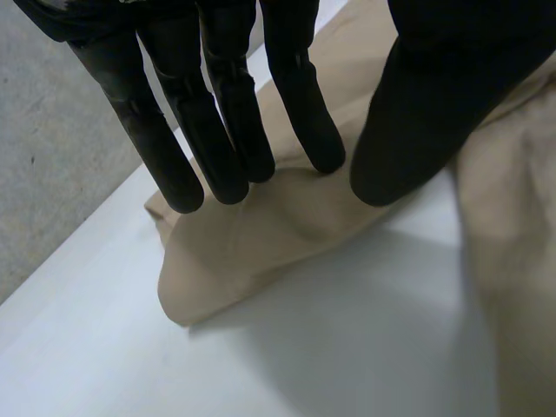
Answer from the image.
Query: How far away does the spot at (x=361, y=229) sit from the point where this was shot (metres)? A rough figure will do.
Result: Its depth is about 0.16m.
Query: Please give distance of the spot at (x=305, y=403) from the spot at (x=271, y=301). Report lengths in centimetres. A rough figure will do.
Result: It comes to 5cm.
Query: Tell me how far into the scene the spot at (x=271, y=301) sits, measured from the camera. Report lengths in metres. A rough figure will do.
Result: Roughly 0.16m.
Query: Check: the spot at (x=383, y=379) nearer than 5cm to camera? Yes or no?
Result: No
